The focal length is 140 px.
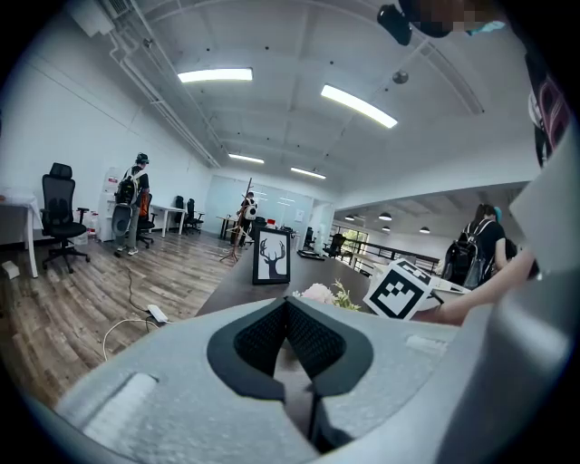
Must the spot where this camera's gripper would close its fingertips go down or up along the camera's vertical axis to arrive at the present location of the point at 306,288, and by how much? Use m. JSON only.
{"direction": "down", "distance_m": 0.173}

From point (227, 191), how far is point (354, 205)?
4.776m

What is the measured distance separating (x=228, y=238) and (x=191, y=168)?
286.4 centimetres

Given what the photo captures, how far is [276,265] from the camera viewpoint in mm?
510

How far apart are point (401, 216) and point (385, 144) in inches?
111.38

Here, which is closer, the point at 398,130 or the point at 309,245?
the point at 398,130

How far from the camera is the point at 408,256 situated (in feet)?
6.418

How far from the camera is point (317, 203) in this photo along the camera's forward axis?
17.616ft

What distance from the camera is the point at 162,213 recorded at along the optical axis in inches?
119.17

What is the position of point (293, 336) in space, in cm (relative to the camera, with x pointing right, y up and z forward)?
(0.5, -8.1, 8.9)

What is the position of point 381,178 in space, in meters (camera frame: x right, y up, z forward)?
(2.594, 1.403, 3.196)

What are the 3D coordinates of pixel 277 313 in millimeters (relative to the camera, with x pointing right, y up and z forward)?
(-6, -61, 91)

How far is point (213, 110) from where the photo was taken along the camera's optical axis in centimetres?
295.5

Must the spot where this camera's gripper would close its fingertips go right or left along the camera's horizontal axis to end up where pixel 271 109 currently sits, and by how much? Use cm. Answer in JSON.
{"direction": "left", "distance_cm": 38.8}

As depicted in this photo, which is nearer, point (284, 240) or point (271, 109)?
point (284, 240)

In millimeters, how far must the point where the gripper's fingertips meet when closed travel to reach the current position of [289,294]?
354

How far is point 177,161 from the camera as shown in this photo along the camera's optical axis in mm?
3220

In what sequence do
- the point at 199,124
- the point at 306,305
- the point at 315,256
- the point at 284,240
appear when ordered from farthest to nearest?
the point at 199,124 → the point at 315,256 → the point at 284,240 → the point at 306,305

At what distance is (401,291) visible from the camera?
0.131m

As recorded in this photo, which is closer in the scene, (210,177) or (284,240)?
(284,240)

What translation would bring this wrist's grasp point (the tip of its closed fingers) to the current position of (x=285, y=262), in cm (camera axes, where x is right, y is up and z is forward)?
(-1.3, -7.4, 42.4)

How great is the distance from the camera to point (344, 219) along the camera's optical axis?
5175 millimetres

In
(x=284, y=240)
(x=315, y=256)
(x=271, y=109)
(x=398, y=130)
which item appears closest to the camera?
(x=284, y=240)

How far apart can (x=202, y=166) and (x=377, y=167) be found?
605.2 cm

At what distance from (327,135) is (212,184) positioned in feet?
15.088

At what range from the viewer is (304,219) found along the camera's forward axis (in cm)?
533.0

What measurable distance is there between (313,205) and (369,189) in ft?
7.227
